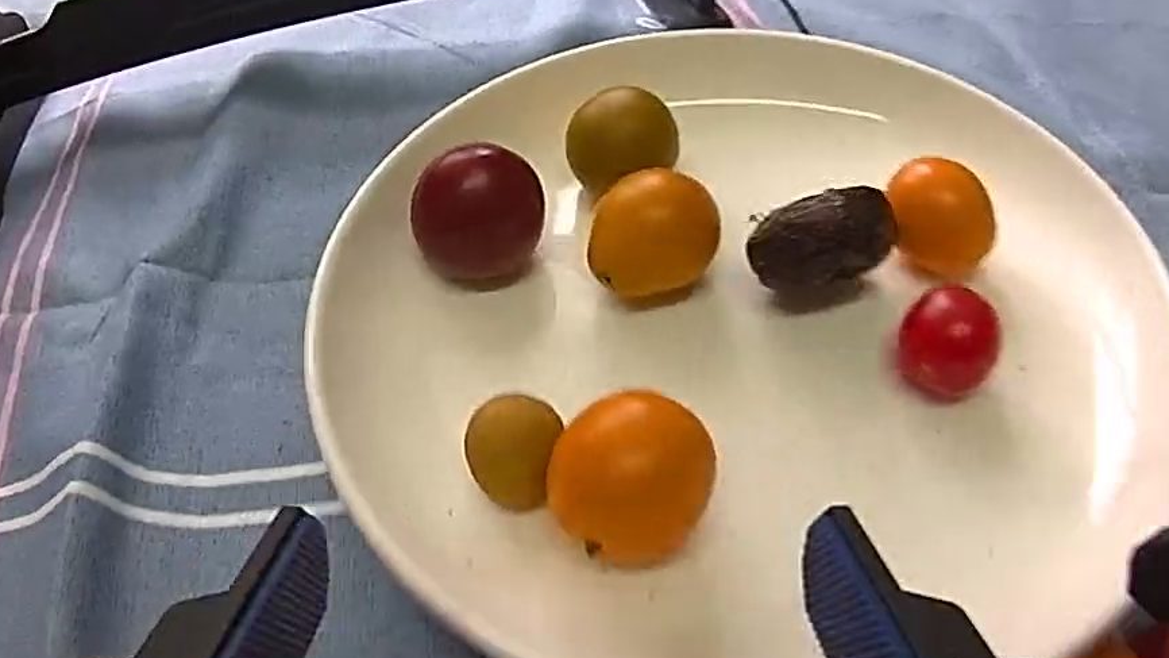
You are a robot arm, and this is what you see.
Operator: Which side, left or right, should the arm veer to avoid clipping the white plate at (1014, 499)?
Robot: left
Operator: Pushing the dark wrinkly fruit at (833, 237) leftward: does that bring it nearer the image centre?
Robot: yes
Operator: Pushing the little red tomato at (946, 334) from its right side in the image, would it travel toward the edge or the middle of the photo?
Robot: the middle
